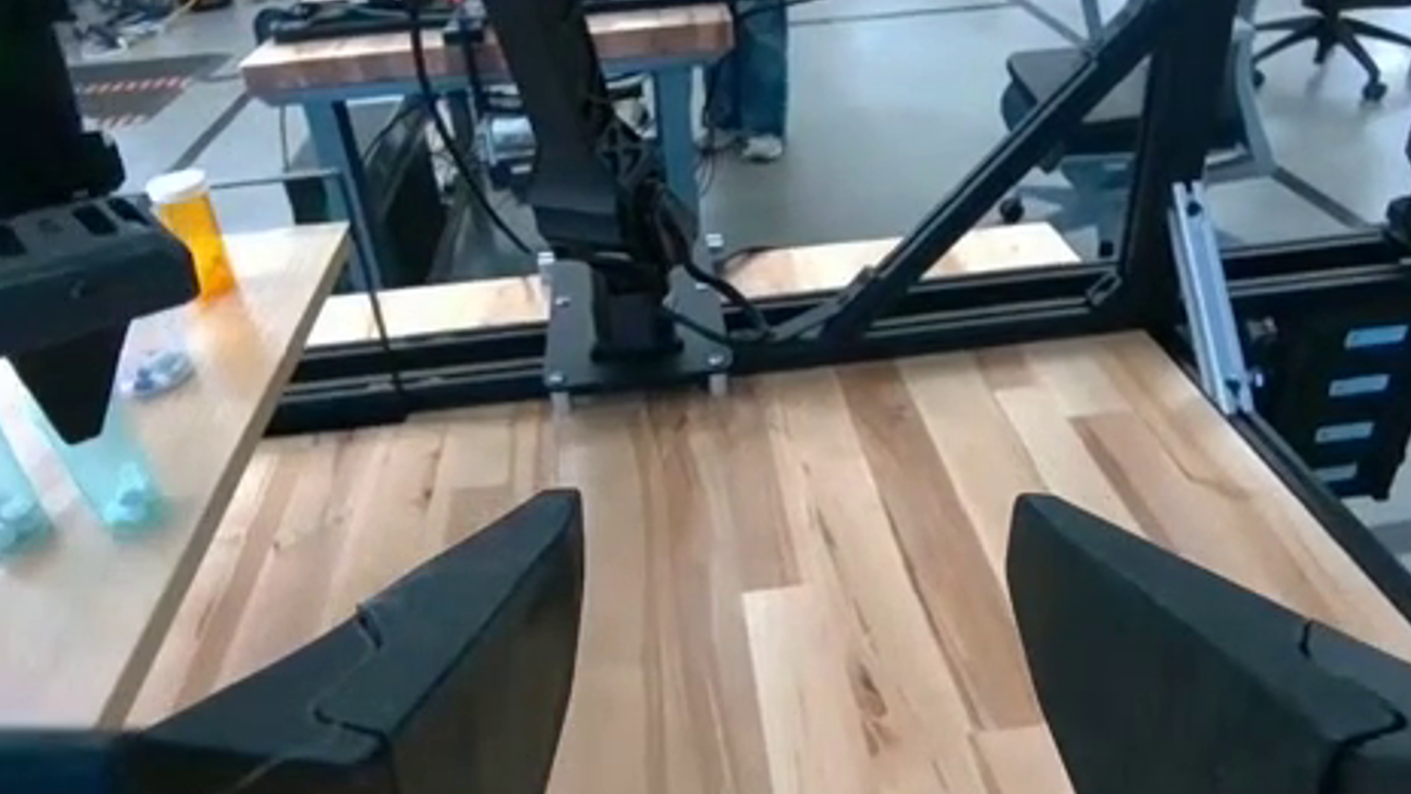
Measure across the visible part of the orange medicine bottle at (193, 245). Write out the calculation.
Actual size ≈ 6.4 cm
Opposite edges: (173, 174), (208, 298)
Size in pixels = √((208 − 173)² + (298 − 174)²) = 129 px
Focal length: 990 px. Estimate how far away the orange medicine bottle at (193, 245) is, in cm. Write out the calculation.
Depth = focal length × actual size / size in pixels = 990 × 6.4 / 129 = 49.1 cm
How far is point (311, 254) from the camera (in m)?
0.550
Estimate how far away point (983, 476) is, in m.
0.580
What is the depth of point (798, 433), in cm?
62.6
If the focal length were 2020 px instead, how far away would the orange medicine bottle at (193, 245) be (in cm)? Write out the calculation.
Depth = focal length × actual size / size in pixels = 2020 × 6.4 / 129 = 100.2 cm
